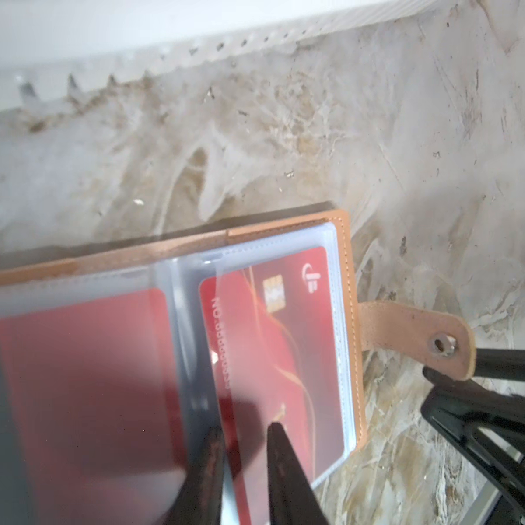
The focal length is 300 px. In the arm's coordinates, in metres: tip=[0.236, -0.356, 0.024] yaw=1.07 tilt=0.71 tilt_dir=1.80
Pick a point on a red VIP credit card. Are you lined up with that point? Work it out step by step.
Red VIP credit card: pixel (275, 327)
Where the gripper would land if lowered vertically: (244, 438)
Offset right in the picture ≈ 0.012 m
Offset up in the picture ≈ 0.033 m
Picture right, in the arm's axes = (cos(yaw), sin(yaw)) = (cos(1.07), sin(1.07)) = (0.480, 0.877)
Picture up, in the arm's axes = (-sin(yaw), cos(yaw)) = (-0.877, 0.480)
Move = offset right * picture right + offset up * picture up = 0.012 * (0.480, 0.877) + 0.033 * (-0.877, 0.480) = (-0.023, 0.026) m
Target = tip + move = (0.236, -0.356) + (-0.023, 0.026) = (0.213, -0.330) m
Length of the move = sqrt((-0.023)^2 + 0.026^2) = 0.035 m
Lined up (within 0.02 m)? 0.035 >= 0.02, so no
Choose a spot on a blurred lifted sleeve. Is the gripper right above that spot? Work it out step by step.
Blurred lifted sleeve: pixel (34, 386)
Where the gripper would land if lowered vertically: (244, 438)
Offset right in the picture ≈ -0.056 m
Offset up in the picture ≈ 0.027 m
Picture right, in the arm's axes = (cos(yaw), sin(yaw)) = (cos(1.07), sin(1.07)) = (0.480, 0.877)
Picture up, in the arm's axes = (-sin(yaw), cos(yaw)) = (-0.877, 0.480)
Move = offset right * picture right + offset up * picture up = -0.056 * (0.480, 0.877) + 0.027 * (-0.877, 0.480) = (-0.051, -0.036) m
Target = tip + move = (0.236, -0.356) + (-0.051, -0.036) = (0.185, -0.392) m
Length of the move = sqrt((-0.051)^2 + (-0.036)^2) = 0.062 m
Lined up (within 0.02 m)? 0.062 >= 0.02, so no
